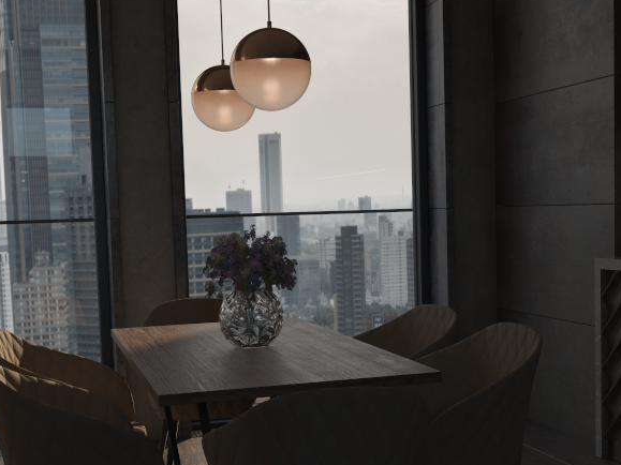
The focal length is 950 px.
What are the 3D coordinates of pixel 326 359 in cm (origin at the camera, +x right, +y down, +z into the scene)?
(5, 38, 283)

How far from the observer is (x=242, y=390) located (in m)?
2.41

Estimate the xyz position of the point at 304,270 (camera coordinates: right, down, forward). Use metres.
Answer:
(-0.04, 0.23, 5.57)

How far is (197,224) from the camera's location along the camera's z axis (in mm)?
5388

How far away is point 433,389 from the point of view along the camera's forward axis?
3.16 m

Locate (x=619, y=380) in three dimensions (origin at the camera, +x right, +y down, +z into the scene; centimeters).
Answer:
(141, 68, 428)

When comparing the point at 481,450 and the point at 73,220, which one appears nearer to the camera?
the point at 481,450

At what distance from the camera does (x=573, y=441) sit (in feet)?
15.6

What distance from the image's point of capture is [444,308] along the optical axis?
3.60m

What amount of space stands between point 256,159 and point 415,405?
11.6 feet

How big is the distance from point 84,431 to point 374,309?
134 inches

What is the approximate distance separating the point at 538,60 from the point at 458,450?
2.97m

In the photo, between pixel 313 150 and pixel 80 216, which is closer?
pixel 80 216

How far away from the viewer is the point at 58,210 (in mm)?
5172

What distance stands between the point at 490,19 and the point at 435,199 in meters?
1.09

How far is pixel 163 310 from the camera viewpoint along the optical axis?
4.22m

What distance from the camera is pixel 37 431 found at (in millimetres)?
2433

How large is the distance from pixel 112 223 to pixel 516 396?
9.16 ft

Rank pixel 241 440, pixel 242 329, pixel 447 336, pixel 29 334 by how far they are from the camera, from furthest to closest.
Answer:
pixel 29 334 > pixel 447 336 > pixel 242 329 > pixel 241 440

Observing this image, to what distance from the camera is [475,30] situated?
219 inches

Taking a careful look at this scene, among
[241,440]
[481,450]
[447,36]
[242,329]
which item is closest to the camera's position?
[241,440]

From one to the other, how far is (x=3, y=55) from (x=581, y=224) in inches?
123
